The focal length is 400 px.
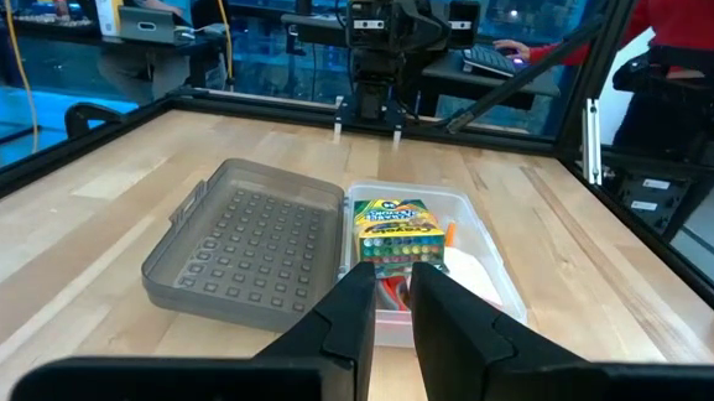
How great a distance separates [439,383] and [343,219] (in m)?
0.347

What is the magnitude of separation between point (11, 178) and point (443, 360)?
0.519 metres

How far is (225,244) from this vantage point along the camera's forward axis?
0.378 meters

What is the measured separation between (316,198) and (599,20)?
1.896 feet

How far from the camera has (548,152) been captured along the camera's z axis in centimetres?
76.6

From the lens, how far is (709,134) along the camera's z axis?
0.712 meters

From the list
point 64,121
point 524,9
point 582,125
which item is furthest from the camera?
point 524,9

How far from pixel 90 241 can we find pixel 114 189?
11.2 centimetres

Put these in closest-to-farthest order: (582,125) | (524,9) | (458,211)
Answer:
(458,211) < (582,125) < (524,9)

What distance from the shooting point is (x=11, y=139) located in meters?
2.710

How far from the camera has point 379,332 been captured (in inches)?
10.94

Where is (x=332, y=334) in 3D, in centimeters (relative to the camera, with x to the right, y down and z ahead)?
(-0.4, 2.2, 6.5)

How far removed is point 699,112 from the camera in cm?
70.6

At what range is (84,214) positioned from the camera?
402 mm

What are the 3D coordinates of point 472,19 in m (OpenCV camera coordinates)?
(0.159, -0.251, 0.559)

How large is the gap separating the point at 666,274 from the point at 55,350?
557mm

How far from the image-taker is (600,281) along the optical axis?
39.8 centimetres

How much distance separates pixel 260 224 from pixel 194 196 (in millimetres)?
74

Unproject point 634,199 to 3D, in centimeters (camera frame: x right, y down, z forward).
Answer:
(53.9, -0.1, 77.2)

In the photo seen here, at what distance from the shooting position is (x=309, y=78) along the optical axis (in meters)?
3.164

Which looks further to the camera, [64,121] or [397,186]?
[64,121]

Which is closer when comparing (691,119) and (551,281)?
(551,281)
